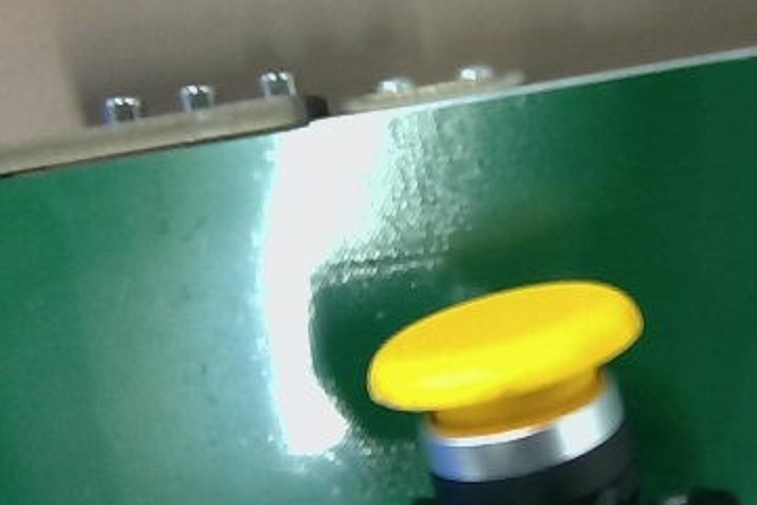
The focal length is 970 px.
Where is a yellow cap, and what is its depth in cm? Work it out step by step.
Position in the image: (508, 350)
Edges: (372, 395), (638, 328)
Size in the image = sqrt((638 - 372)^2 + (395 - 328)^2) = 274 px
Real size: about 4.2 cm
Depth = focal length * real size / size in the image = 970 * 4.2 / 274 = 14.9 cm
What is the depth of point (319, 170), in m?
0.174
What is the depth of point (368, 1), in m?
0.238
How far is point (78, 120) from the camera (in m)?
0.240
